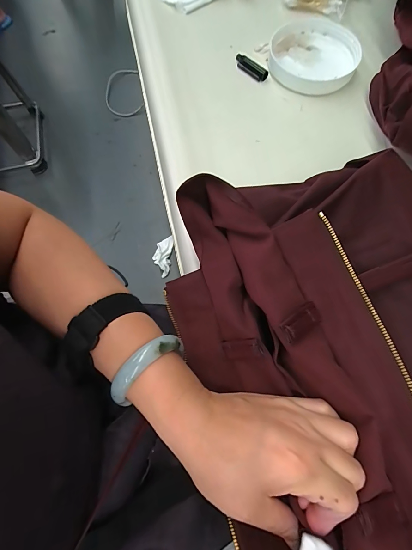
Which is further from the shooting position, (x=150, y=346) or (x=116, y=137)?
(x=116, y=137)

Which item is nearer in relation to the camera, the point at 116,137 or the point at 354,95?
the point at 354,95

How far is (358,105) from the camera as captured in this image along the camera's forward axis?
1.202 feet

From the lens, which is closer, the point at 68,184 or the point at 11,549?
the point at 11,549

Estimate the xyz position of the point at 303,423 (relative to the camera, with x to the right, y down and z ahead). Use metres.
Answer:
(0.064, 0.097, 0.192)

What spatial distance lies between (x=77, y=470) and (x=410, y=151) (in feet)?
1.348

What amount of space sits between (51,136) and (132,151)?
0.418 m

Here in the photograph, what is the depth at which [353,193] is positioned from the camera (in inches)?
9.80

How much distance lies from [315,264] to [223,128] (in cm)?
24.9

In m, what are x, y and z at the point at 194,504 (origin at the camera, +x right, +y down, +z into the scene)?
(-0.013, 0.255, 0.327)

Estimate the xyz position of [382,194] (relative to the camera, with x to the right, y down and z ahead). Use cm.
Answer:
(15.0, -6.9, 24.9)

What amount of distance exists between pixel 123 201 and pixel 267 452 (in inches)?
46.09

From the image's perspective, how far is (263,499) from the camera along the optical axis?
0.179 m

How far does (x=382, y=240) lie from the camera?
250 mm

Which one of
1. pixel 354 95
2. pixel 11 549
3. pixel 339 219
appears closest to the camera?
pixel 11 549

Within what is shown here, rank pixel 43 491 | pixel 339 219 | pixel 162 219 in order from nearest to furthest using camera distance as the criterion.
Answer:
pixel 43 491 < pixel 339 219 < pixel 162 219

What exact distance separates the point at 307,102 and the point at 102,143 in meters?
1.215

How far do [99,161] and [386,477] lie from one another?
57.07 inches

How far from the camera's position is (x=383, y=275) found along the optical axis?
9.29 inches

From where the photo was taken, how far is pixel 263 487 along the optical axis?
17.0cm

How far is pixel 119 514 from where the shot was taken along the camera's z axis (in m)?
0.281

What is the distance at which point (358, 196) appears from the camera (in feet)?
0.818

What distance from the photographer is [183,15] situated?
426 mm
